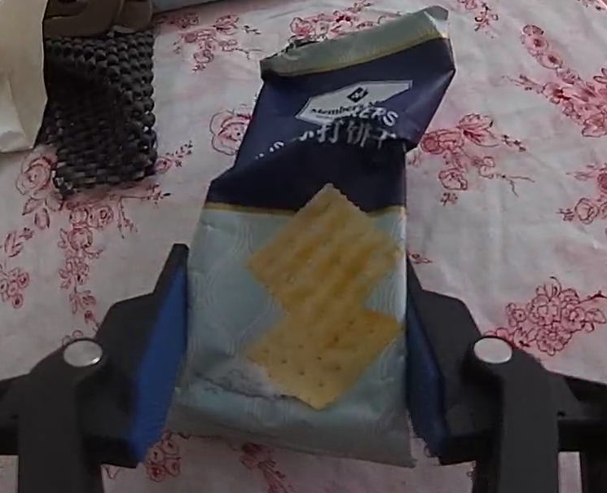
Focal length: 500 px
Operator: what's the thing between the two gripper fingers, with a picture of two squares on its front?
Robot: A packet of crackers
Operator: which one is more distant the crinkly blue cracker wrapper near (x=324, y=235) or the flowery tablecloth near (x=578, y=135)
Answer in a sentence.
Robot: Comparing the flowery tablecloth near (x=578, y=135) and the crinkly blue cracker wrapper near (x=324, y=235), the more distant object is the flowery tablecloth.
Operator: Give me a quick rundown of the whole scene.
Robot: A gripper has its two fingers on either side of a blue cracker packet, which is lying on a white cloth with a floral print. The top of the packet is creased and folded. A dark, woven-looking item and part of something off-white are at the upper left.
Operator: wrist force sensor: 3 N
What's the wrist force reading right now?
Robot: The wrist force sensor reads 3 N.
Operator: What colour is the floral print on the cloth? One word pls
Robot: Red
